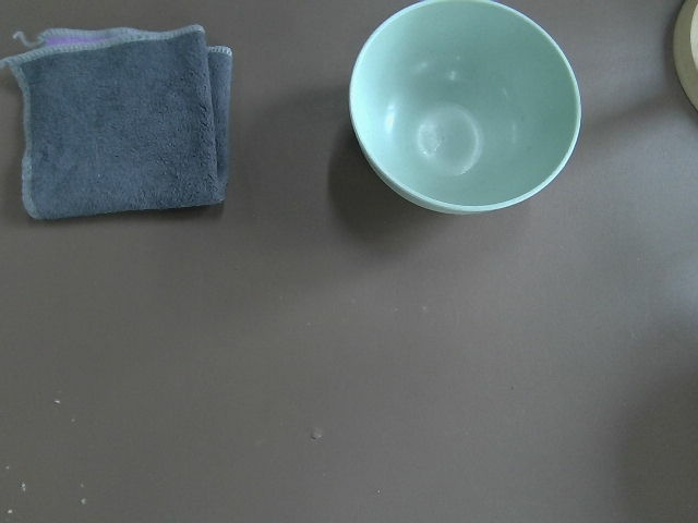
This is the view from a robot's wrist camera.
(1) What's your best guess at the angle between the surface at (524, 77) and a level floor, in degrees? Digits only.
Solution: 63
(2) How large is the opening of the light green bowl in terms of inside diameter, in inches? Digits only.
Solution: 4.9
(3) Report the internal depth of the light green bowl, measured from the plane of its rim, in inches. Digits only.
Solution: 2.0
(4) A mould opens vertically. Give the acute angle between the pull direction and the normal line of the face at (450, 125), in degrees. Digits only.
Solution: 5
